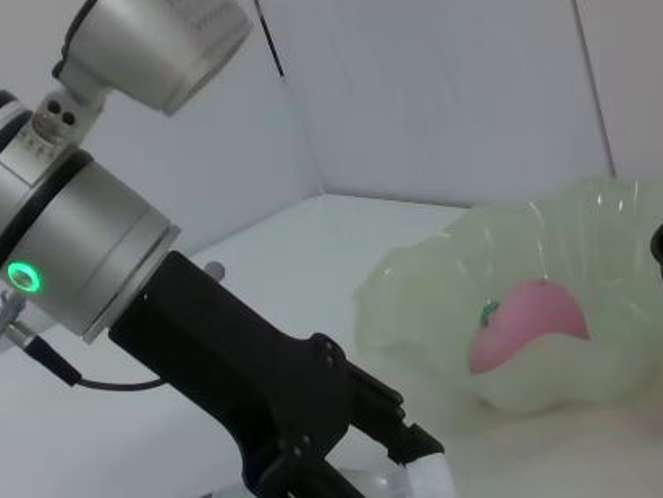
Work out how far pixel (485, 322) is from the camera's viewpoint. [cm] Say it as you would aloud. Fifty-one centimetres.
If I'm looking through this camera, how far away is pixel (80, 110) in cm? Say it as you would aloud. Thirty-three centimetres.
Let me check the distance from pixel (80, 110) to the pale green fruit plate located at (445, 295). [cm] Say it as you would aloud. Thirty-one centimetres.
